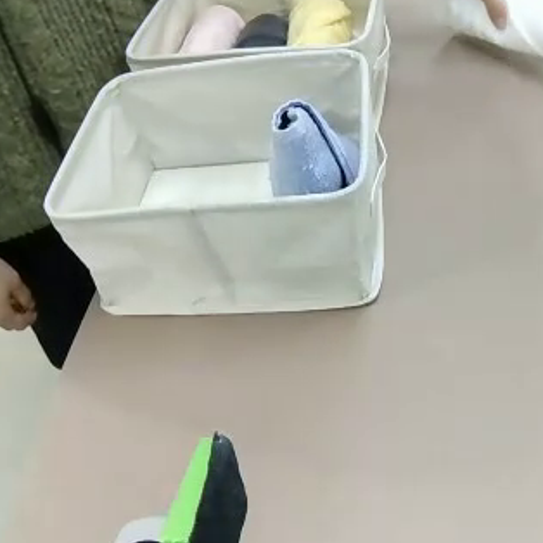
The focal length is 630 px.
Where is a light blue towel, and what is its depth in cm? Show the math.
Position in the image: (315, 159)
Edge pixels: (314, 109), (314, 192)
Apparent span = 192 - 109 = 83 px
Real span ~ 6.6 cm
Distance = focal length * real span / apparent span = 630 * 6.6 / 83 = 50.1 cm
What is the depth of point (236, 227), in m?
0.502
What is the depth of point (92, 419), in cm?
52.6
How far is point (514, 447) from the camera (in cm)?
47.7
